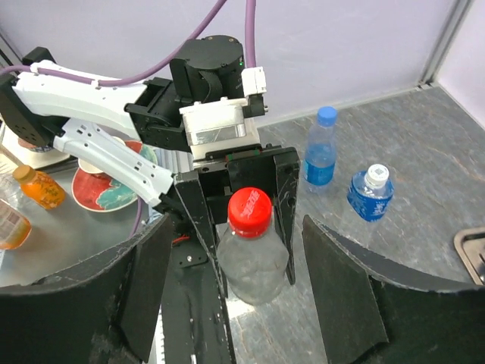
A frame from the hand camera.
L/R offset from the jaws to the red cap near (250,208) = right 0.8 cm
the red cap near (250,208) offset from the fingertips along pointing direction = 3.2 cm
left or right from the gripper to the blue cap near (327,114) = right
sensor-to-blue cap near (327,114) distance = 50.3 cm
